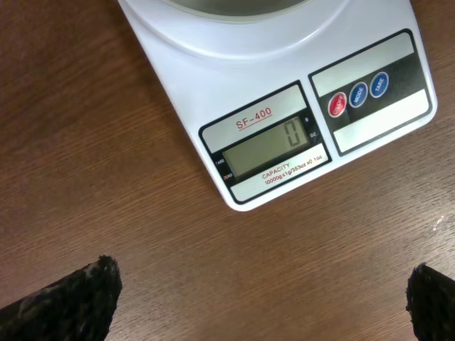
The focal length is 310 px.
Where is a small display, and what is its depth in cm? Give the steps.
Pixel: (282, 138)
Edges: (228, 163), (303, 130)
Apparent size = √((303 − 228)² + (163 − 130)²) = 82 px
Physical size ≈ 5.0 cm
Depth = focal length × physical size ÷ apparent size = 310 × 5.0 ÷ 82 = 18.9 cm
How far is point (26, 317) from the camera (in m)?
0.063
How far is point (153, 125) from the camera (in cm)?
20.1
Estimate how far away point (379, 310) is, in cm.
23.7
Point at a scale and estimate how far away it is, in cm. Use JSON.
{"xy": [295, 80], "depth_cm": 18.1}
